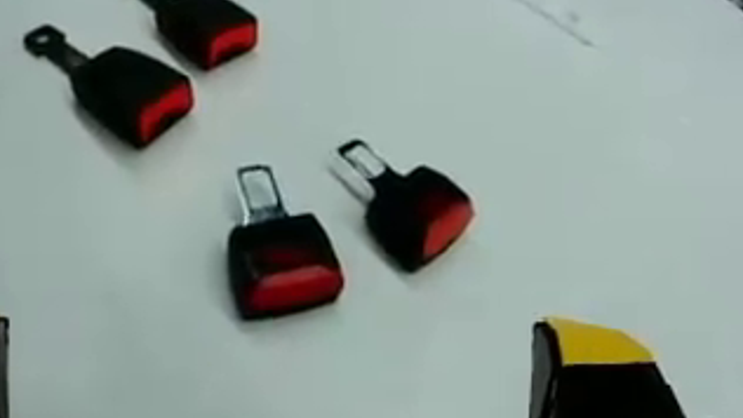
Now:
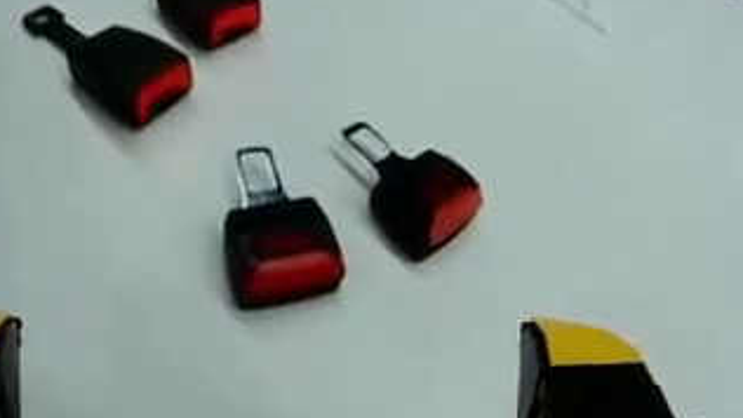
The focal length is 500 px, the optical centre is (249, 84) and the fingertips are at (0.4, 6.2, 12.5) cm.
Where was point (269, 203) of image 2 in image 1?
[270, 219]
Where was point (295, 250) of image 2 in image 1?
[295, 264]
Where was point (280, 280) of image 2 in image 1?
[282, 293]
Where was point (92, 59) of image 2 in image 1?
[94, 79]
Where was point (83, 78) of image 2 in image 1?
[86, 98]
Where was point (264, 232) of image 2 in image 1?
[266, 247]
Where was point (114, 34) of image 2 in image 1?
[114, 54]
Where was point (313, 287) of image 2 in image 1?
[313, 299]
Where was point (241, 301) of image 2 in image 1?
[244, 313]
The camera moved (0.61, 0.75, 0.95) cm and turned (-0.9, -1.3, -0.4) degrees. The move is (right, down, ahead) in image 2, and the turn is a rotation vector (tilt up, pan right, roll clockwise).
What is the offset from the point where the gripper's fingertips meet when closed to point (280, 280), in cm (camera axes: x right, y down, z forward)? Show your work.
Match in image 1: (282, 293)
Lens distortion: small
Without the rotation = (282, 293) rotated by (0.9, 1.3, 0.4) degrees = (292, 284)
Parallax in x = 292 - 280 = 12 px
Pixels from centre = 292 - 249 = 43 px
Depth = (focal length * move right - pixels from centre * move ahead) / parallax = (500 * 0.61 - 43 * 0.95) / 12 = (305 - 40.85) / 12 = 264.15 / 12 = 22.0 cm
Right of the camera: about 1.5 cm
Down from the camera: about 9.1 cm
From the fingertips = (right, down, depth) - fingertips = (1.5, 9.1, 22.0) - (0.4, 6.2, 12.5) = (1.1, 2.9, 9.5) cm
Would closing now pinch that exact spot? no
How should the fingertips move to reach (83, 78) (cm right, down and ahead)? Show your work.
Match in image 1: (86, 98)
Lens distortion: small
Without the rotation = (86, 98) rotated by (0.9, 1.3, 0.4) degrees = (98, 89)
Parallax in x = 98 - 83 = 15 px
Pixels from centre = 98 - 249 = -151 px
Depth = (focal length * move right - pixels from centre * move ahead) / parallax = (500 * 0.61 - (-151) * 0.95) / 15 = (305 - (-143.45)) / 15 = 448.45 / 15 = 29.9 cm
Right of the camera: about -10.3 cm
Down from the camera: about -0.4 cm
From the fingertips = (right, down, depth) - fingertips = (-10.3, -0.4, 29.9) - (0.4, 6.2, 12.5) = (-10.7, -6.6, 17.4) cm
Would closing now pinch that exact spot? no
